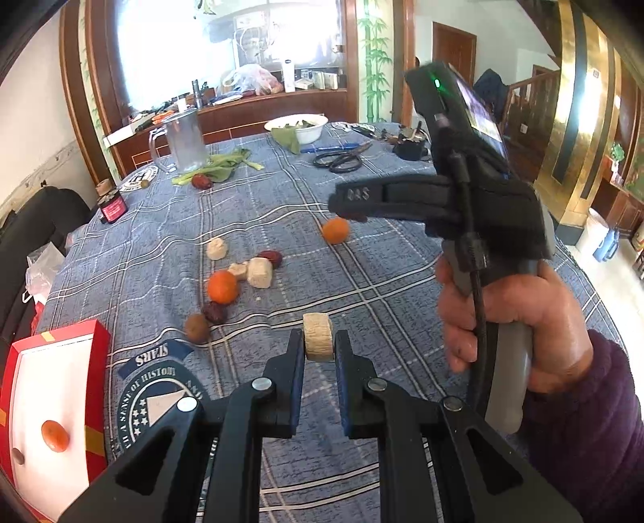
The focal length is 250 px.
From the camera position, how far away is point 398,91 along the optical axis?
0.871 meters

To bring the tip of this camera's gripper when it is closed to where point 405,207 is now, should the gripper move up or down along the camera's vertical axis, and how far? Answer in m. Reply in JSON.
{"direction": "up", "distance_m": 0.064}

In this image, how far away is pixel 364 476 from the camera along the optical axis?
124 mm

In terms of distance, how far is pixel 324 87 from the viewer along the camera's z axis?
79.5 centimetres

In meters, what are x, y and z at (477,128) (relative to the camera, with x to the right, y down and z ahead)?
(0.070, -0.064, 0.079)

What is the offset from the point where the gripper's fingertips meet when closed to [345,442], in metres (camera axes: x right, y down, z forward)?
(0.018, 0.084, 0.014)

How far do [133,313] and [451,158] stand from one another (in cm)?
32.1

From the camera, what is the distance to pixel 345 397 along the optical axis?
73 millimetres

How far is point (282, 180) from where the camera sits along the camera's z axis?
1.232 ft

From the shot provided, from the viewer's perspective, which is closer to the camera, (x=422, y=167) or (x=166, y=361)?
(x=166, y=361)

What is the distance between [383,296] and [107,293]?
0.354 meters

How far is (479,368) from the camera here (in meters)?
0.101

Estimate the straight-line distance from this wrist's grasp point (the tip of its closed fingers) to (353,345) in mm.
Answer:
81

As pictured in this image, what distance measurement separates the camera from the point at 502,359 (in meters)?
0.095

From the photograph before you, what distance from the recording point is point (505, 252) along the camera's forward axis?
0.271 feet

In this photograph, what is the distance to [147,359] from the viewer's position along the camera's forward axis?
191 millimetres

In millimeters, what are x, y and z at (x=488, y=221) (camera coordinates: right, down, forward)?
(66, -20, 80)

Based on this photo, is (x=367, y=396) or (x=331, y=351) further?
(x=331, y=351)

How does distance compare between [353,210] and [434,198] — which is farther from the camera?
[353,210]

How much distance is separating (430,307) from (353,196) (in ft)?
0.472

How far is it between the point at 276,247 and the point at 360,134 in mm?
436

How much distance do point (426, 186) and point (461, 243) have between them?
0.028 metres

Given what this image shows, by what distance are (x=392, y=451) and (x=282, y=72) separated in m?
1.101

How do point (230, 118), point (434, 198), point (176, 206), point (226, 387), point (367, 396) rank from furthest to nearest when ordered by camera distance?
point (230, 118), point (176, 206), point (226, 387), point (434, 198), point (367, 396)

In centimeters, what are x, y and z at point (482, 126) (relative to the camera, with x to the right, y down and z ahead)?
(7.6, -6.9, 8.3)

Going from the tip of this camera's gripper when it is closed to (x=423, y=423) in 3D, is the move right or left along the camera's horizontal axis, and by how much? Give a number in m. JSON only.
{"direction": "right", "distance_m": 0.032}

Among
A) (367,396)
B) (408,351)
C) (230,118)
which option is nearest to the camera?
(367,396)
